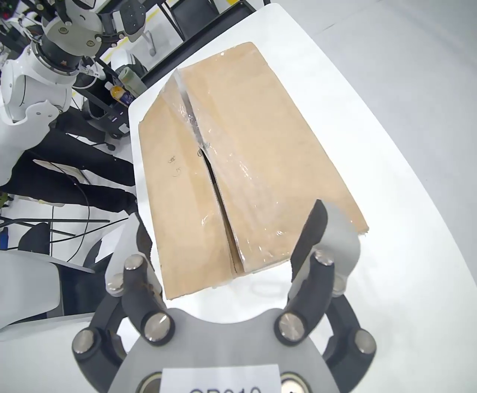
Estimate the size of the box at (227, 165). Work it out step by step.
True size ≈ 23.6 cm
Edge pixels: (148, 194), (314, 134)
Apparent size = √((314 - 148)² + (194 - 134)²) = 177 px
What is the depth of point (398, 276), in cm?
25.0
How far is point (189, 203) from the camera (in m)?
0.223
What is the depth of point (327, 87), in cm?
36.0
